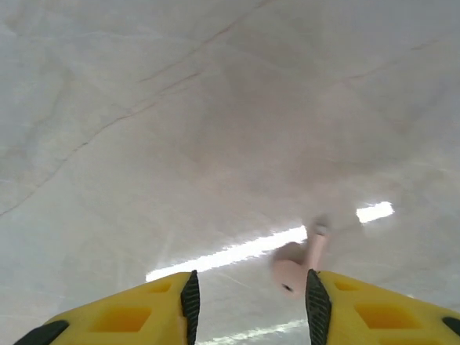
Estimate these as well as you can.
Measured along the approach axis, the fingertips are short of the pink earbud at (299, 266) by 31 millimetres.
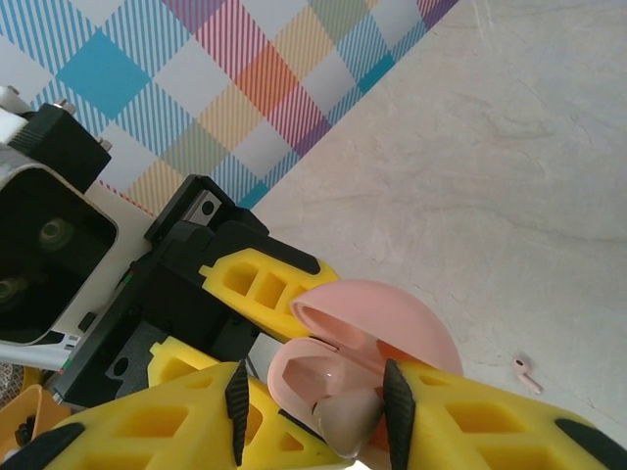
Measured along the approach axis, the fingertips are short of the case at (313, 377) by 9 millimetres.
